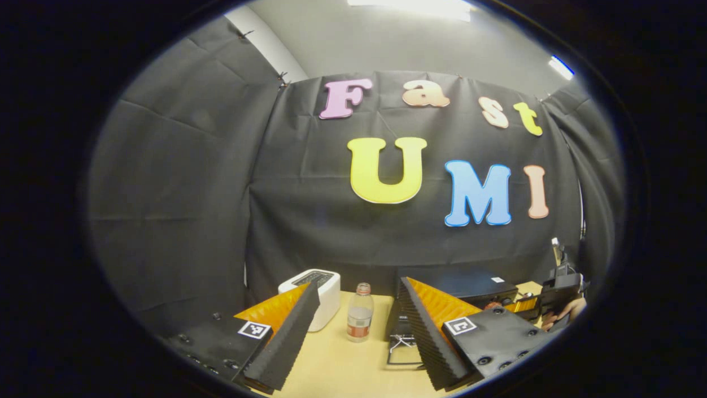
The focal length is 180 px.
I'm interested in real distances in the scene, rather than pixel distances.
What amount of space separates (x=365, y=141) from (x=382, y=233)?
48.2cm

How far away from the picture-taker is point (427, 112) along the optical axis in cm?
78.7

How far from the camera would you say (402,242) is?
0.712 metres

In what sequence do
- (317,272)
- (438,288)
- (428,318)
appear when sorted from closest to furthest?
(428,318) → (438,288) → (317,272)

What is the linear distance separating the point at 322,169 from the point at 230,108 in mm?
651

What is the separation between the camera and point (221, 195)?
62.7cm

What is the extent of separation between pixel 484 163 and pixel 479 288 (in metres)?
0.648

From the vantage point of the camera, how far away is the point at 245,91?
0.753 meters

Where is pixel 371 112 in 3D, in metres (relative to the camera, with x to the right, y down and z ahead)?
(0.094, -0.517, 0.854)

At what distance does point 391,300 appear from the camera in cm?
64.0

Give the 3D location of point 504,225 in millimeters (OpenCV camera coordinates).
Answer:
(702, 135, 613)

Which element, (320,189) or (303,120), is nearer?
(320,189)

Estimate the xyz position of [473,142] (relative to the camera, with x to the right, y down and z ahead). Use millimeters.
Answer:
(592, -319, 711)

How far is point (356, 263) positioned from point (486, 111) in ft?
3.801

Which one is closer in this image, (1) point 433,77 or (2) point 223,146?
(2) point 223,146

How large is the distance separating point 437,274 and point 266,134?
3.643ft

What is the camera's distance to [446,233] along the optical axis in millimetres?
676

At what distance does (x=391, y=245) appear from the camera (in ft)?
2.356

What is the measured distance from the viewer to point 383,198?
744mm

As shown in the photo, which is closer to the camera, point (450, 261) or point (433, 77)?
point (450, 261)

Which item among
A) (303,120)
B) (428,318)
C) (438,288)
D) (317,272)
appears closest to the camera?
(428,318)

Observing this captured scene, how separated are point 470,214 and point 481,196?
11.0 centimetres

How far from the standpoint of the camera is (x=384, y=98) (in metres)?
0.860
